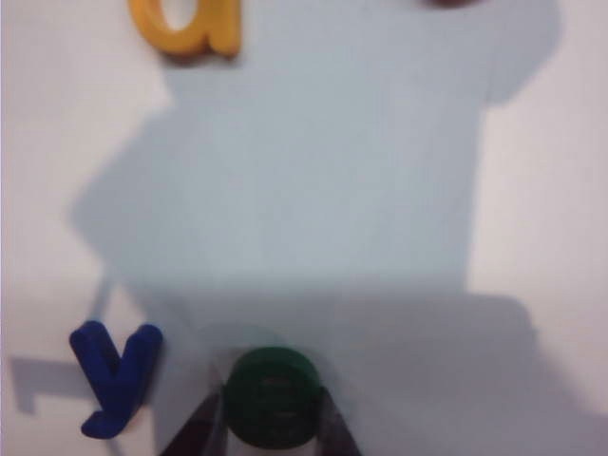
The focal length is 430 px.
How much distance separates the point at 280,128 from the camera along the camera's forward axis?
96 mm

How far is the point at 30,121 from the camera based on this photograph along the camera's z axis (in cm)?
10.4

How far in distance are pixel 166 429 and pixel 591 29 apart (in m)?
0.14

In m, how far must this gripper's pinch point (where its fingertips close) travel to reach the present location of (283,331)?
0.02

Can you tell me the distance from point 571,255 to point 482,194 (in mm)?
23

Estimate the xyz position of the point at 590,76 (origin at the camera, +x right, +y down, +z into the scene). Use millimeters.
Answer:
(55, -30, 85)

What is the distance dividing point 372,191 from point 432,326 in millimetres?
35

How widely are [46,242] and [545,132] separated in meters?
0.12

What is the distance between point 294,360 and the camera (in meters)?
0.10

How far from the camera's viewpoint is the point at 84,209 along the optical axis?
0.351ft

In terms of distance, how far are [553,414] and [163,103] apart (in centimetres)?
11.6

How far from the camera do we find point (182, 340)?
11.2 cm

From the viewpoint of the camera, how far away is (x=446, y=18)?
3.39 inches

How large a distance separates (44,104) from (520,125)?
107mm

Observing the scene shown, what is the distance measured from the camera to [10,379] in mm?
123

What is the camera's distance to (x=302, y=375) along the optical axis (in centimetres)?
9.6

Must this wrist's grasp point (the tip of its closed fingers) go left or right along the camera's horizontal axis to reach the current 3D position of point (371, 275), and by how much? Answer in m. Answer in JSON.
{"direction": "right", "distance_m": 0.024}

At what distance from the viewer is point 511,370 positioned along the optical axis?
0.10 metres

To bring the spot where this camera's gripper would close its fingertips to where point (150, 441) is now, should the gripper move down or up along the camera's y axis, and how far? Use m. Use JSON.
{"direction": "down", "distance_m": 0.023}

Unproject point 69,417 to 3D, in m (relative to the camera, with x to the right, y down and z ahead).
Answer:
(-0.068, 0.054, 0.123)

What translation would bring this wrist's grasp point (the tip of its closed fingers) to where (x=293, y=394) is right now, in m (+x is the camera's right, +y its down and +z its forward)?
(0.005, 0.000, 0.001)

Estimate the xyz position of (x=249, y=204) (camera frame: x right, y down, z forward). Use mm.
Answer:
(-14, -5, 101)
